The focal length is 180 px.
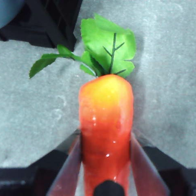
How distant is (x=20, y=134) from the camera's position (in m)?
0.16

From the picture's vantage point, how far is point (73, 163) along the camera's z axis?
0.339ft

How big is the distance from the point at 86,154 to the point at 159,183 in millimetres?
51

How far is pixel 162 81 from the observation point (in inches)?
5.91

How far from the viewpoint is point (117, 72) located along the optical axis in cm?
13.7

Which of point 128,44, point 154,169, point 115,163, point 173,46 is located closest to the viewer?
point 154,169

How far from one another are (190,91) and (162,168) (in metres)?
0.09

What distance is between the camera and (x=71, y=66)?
0.17 metres

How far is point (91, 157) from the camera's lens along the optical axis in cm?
11.4

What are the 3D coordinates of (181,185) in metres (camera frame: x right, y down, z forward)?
(0.031, 0.033, 0.068)

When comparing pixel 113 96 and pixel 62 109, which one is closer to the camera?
pixel 113 96

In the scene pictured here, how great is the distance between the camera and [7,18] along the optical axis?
14.0 cm

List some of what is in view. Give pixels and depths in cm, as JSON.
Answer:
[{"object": "carrot", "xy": [106, 118], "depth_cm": 11.2}]

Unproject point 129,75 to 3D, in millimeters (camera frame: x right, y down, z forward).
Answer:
(27, -19, 156)

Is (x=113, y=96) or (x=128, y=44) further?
(x=128, y=44)

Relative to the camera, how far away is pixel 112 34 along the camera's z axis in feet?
0.44

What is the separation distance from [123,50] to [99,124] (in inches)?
2.33

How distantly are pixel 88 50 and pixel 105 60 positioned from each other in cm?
1.5
